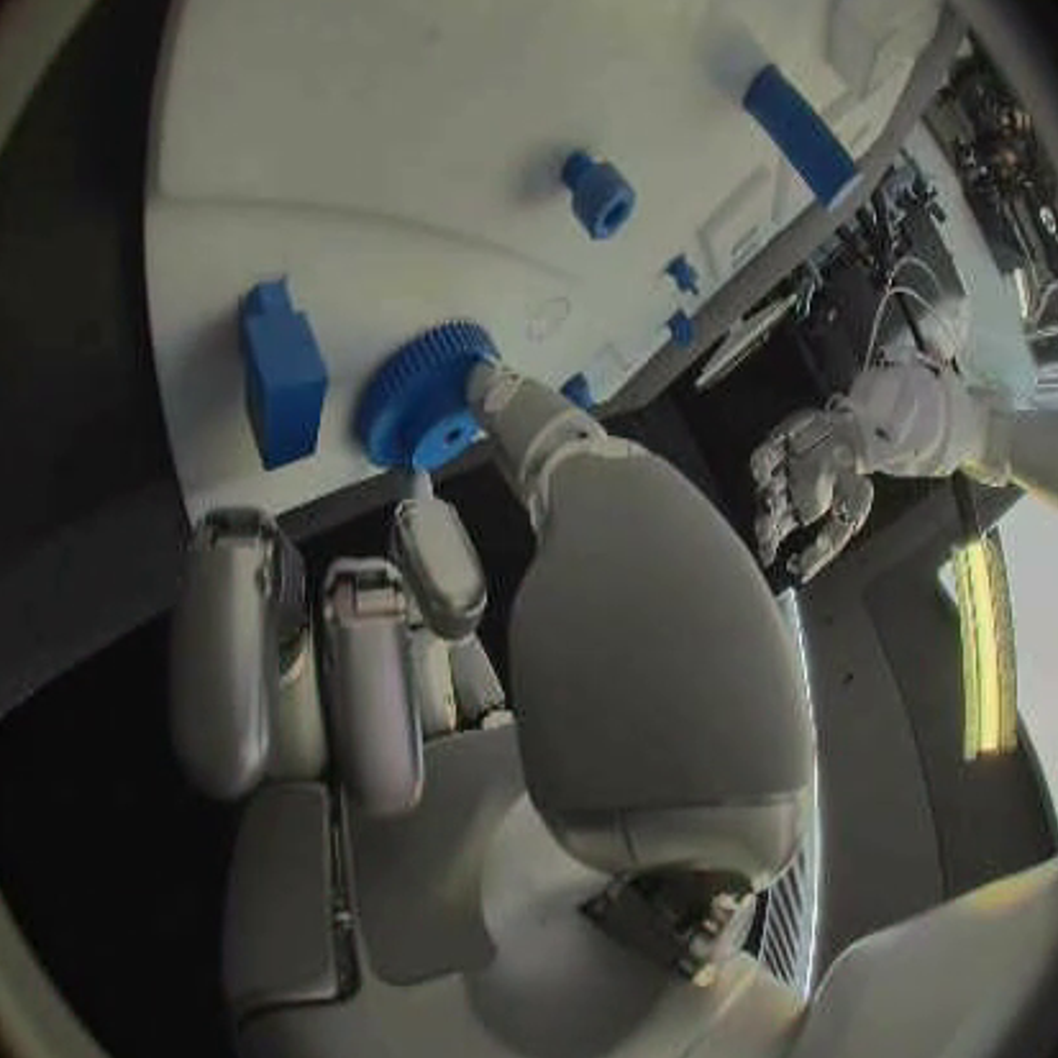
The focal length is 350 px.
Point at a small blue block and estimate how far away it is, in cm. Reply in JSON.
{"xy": [280, 372], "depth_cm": 5.3}
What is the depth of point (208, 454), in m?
0.083
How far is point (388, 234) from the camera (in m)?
0.069
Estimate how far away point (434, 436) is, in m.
0.126
